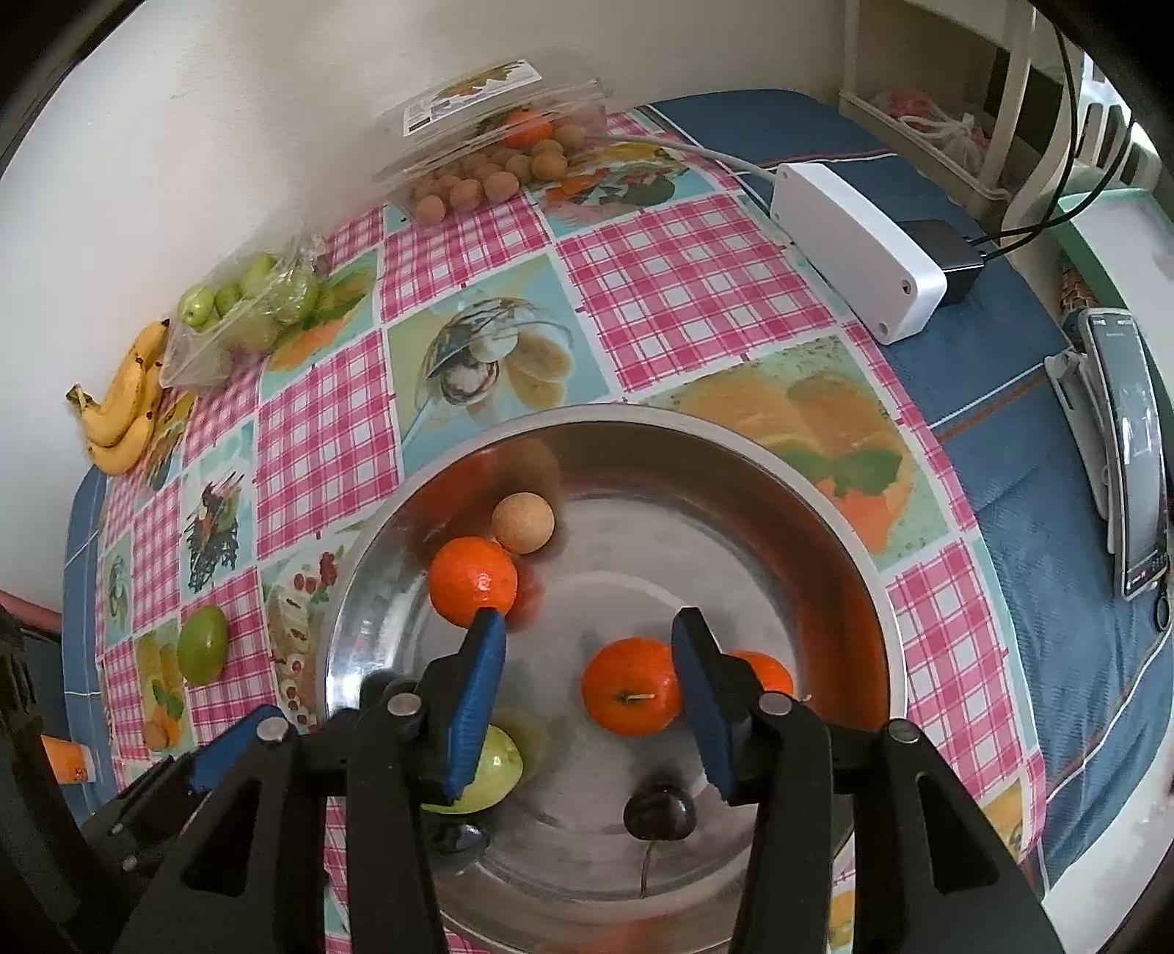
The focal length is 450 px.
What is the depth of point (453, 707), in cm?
7.8
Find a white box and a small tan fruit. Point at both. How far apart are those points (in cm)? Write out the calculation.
White box: at (859, 250), depth ≈ 16.8 cm
Small tan fruit: at (522, 523), depth ≈ 17.7 cm
Offset in the image plane ≈ 21.0 cm
Depth offset = 17.7 - 16.8 = 0.9 cm
Distance = sqrt(offset in the image plane^2 + depth offset^2) = sqrt(21.0^2 + 0.9^2) = 21.0 cm
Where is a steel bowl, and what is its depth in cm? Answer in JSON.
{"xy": [830, 514], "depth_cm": 14.0}
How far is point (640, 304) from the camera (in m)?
0.222
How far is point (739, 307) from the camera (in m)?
0.209
